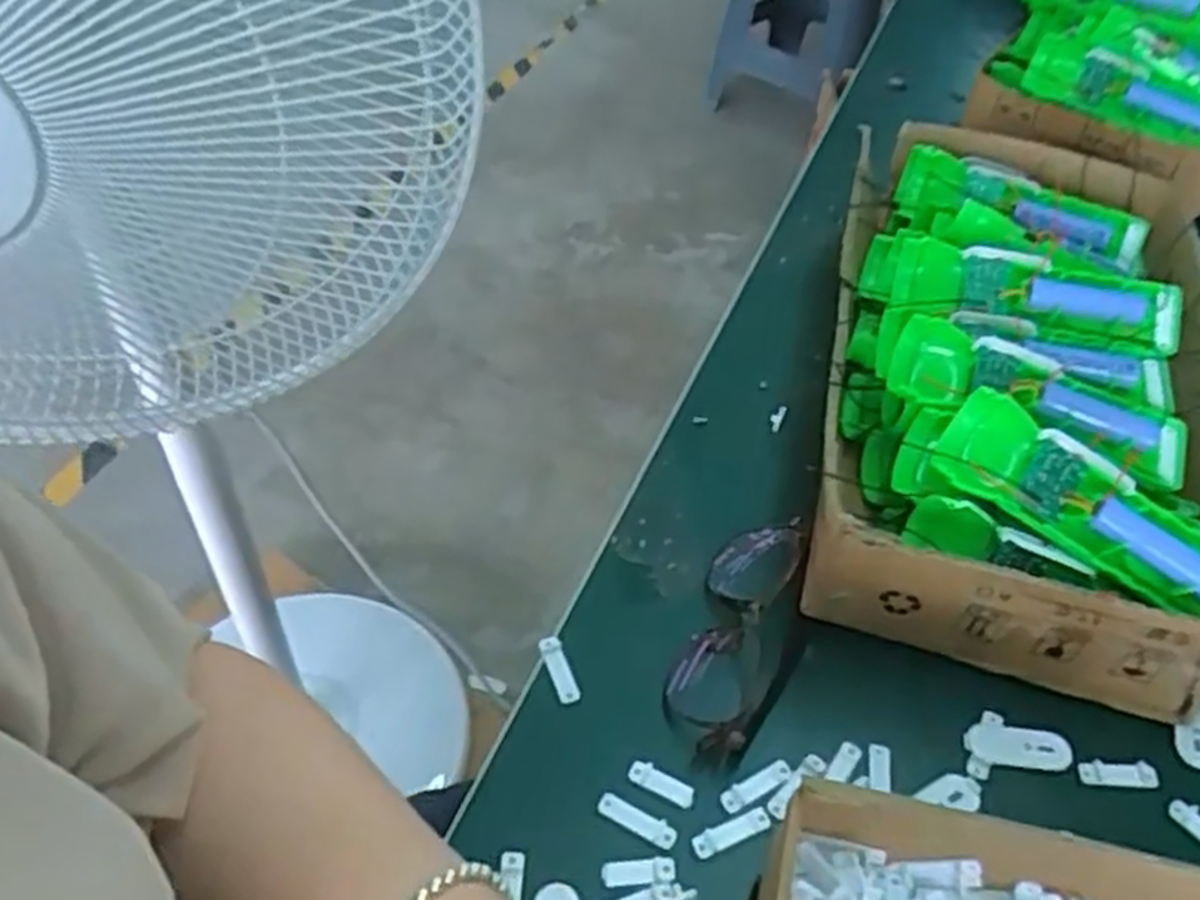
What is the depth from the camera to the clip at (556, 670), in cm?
50.4
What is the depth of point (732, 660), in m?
0.50
